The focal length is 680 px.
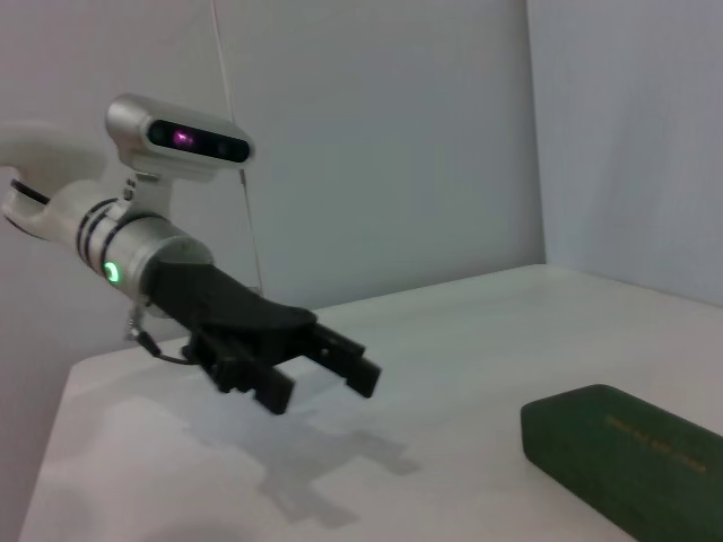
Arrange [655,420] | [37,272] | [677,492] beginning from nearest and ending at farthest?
1. [677,492]
2. [655,420]
3. [37,272]

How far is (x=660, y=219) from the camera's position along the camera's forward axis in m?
0.711

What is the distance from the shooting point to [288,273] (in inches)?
32.38

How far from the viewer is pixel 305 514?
1.296ft

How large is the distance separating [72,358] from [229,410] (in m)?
0.280

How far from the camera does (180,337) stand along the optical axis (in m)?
0.777

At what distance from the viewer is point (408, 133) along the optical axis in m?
0.843

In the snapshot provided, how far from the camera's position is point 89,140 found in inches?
27.75

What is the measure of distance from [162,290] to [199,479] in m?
0.132

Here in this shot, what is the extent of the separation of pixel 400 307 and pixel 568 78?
12.93 inches

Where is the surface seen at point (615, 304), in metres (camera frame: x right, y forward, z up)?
(0.259, 0.725, -0.033)

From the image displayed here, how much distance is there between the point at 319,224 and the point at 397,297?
0.432 feet

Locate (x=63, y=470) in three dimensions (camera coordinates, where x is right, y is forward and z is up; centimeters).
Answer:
(-21.3, 48.2, -13.8)

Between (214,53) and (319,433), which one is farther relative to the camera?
(214,53)

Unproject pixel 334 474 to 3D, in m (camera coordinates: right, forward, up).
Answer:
(-0.022, 0.436, -0.128)

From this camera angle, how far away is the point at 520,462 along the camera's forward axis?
1.394 ft

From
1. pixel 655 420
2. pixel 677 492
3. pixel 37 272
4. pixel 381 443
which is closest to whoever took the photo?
pixel 677 492

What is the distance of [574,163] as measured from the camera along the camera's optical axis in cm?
82.0

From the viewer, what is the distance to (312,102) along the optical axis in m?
0.786

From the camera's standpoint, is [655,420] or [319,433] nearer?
[655,420]

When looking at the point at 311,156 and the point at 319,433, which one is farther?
the point at 311,156

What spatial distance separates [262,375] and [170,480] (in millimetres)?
160

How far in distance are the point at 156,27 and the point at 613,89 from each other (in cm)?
48.0
